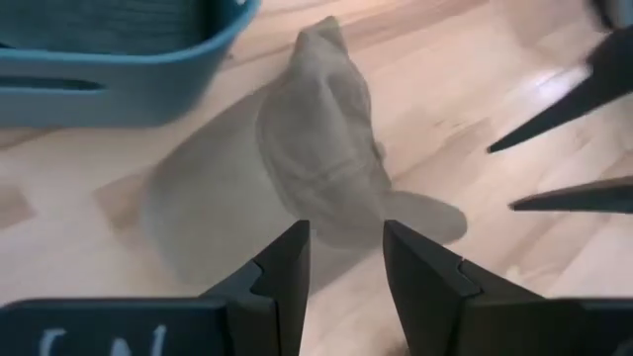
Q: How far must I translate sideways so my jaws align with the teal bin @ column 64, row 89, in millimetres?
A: Around 114 mm to the left.
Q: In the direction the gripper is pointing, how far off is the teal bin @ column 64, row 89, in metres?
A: Approx. 0.037 m.
